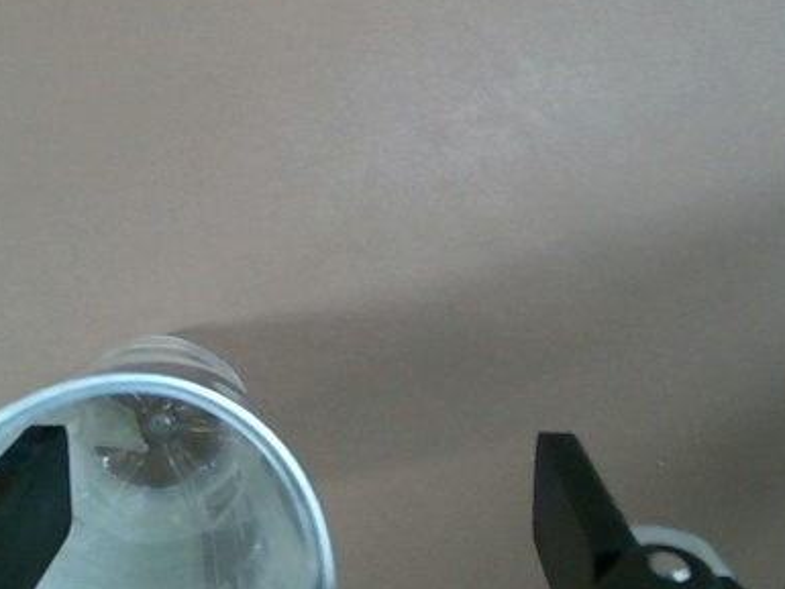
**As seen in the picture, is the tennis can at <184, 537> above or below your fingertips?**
below

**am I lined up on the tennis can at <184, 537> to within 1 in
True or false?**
false

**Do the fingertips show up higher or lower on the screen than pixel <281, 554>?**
higher

